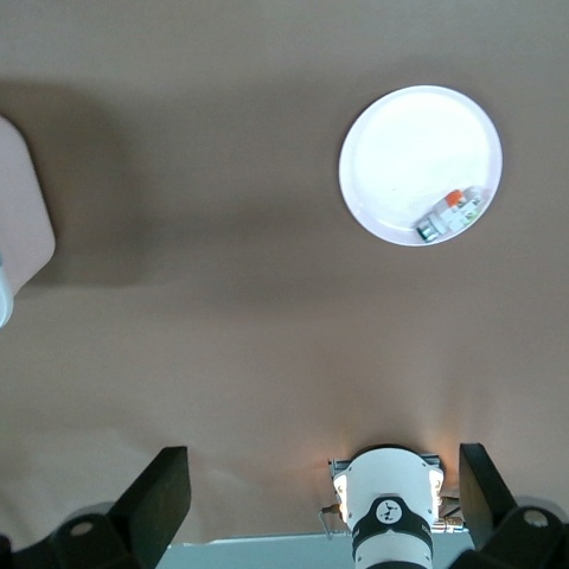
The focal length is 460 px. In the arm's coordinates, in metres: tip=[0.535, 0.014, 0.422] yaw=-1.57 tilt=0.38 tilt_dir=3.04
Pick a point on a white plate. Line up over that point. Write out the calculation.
White plate: at (424, 142)
Where the gripper would land: (356, 165)
Error right in the picture: about 0.079 m
Error up in the picture: about 0.025 m
Picture right, in the arm's axes = (cos(yaw), sin(yaw)) = (cos(-1.57), sin(-1.57)) = (0.001, -1.000)
Picture up, in the arm's axes = (-sin(yaw), cos(yaw)) = (1.000, 0.001)
Move = error right * picture right + error up * picture up = 0.079 * (0.001, -1.000) + 0.025 * (1.000, 0.001) = (0.025, -0.079) m
Goal = tip + move = (0.535, 0.014) + (0.025, -0.079) = (0.560, -0.065) m
Distance to move = sqrt(0.025^2 + (-0.079)^2) = 0.083 m
Lined up to begin with (within 0.02 m)? 0.083 >= 0.02, so no
